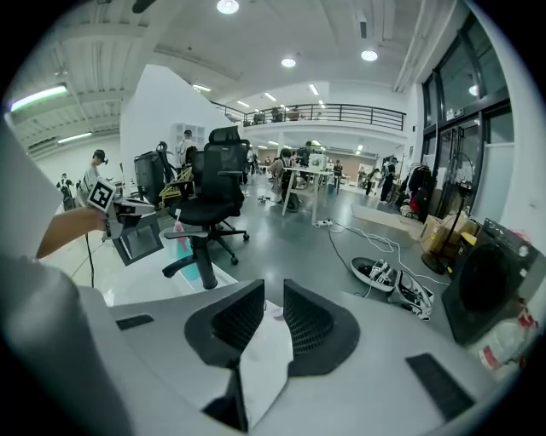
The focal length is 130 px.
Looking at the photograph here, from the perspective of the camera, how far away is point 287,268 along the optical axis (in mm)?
1054

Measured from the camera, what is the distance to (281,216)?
80.58 inches

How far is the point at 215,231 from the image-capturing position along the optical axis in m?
1.173

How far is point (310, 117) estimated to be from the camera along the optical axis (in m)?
4.518

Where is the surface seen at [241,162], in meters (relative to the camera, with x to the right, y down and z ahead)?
(-0.286, -0.502, 1.090)

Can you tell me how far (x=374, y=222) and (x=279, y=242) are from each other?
1940 mm

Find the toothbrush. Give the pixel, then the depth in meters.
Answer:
(177, 226), 0.273 meters

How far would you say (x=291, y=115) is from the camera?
5194 mm

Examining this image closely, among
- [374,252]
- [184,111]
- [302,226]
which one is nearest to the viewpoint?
[374,252]

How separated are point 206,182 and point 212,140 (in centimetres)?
42.7

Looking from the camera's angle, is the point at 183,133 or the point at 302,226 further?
the point at 183,133

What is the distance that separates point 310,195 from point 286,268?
3.607 feet

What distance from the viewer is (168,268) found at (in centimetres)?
23.3

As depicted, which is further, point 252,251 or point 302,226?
point 302,226

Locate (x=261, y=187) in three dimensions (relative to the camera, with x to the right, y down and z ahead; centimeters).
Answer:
(-39.0, -96.7, 404.7)

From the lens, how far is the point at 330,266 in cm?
108.0

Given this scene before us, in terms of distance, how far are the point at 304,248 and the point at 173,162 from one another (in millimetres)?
3612

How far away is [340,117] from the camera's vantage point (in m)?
4.051
